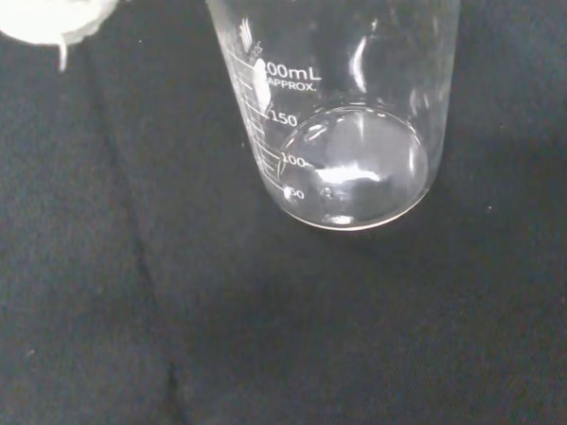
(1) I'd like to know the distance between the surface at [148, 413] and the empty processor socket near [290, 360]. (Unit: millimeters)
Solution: not in view
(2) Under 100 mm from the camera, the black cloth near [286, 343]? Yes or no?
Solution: no
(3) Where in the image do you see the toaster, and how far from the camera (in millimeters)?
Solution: not found
